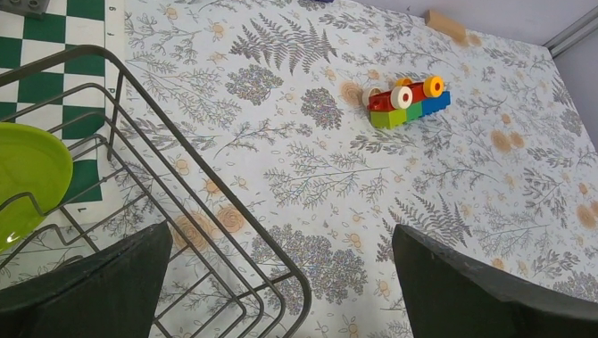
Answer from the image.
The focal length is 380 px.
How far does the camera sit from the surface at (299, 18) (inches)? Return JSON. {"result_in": 21.4}
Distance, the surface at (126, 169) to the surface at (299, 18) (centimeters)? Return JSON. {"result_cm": 33.4}
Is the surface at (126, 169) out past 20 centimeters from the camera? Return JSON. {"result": true}
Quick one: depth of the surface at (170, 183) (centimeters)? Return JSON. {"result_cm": 36.9}
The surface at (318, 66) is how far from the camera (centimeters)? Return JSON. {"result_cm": 51.7}
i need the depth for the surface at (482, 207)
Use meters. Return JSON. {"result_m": 0.529}
